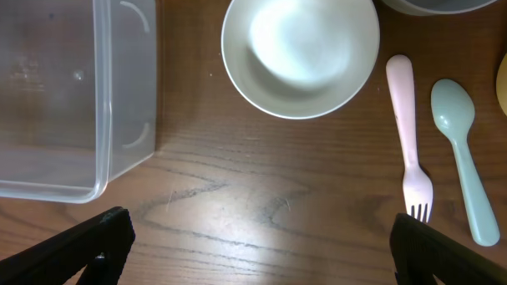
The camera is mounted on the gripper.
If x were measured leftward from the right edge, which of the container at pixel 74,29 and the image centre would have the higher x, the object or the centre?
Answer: the object
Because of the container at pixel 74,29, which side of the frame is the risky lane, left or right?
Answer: left
